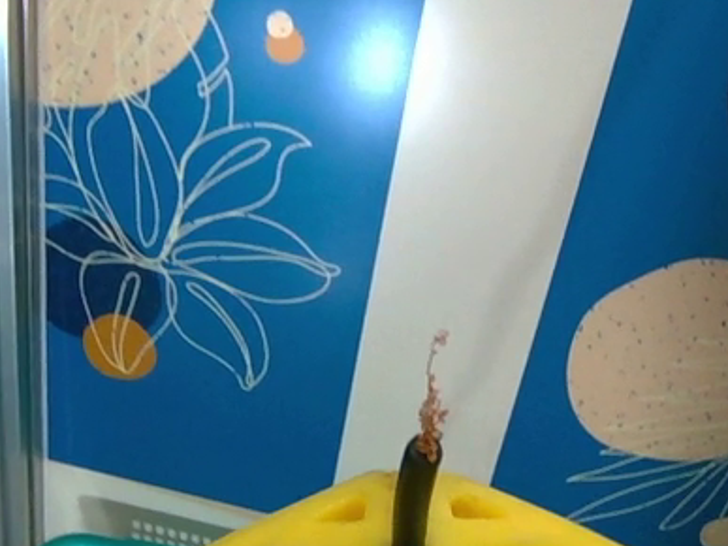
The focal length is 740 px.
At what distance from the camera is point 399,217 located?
1.687 ft

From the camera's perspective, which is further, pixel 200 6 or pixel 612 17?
pixel 200 6

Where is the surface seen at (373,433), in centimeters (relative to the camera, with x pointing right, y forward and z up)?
(0.8, 59.6, -12.7)

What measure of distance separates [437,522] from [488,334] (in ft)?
1.54

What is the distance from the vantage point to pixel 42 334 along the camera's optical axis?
1.991ft

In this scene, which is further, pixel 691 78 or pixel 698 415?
pixel 698 415

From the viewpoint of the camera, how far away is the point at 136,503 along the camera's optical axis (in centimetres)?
67.2

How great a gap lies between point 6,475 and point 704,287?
57.6cm

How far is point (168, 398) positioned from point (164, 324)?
0.07 meters

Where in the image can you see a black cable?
(411, 488)

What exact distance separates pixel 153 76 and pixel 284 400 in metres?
0.26

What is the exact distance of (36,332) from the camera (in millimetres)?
600

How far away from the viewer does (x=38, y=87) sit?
518 mm

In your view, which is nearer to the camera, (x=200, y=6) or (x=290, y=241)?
(x=200, y=6)

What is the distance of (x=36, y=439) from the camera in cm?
64.9

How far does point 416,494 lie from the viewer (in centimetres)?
7.5

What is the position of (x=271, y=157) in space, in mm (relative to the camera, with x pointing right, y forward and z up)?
(-63, 511, 80)

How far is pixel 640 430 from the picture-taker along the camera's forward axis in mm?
552
